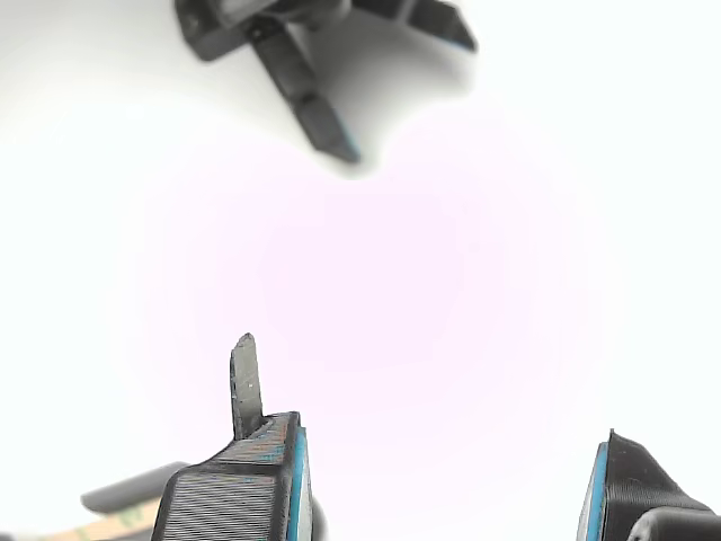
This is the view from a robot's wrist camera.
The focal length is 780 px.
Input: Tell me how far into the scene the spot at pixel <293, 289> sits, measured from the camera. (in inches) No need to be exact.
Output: Approx. 15 inches.
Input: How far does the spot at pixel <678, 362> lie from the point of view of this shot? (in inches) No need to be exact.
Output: Approx. 13 inches.
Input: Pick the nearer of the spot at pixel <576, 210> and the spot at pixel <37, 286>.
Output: The spot at pixel <576, 210>.
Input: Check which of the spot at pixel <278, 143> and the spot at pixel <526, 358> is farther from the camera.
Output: The spot at pixel <278, 143>.
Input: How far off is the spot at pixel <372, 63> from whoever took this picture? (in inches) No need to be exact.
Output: Approx. 16 inches.
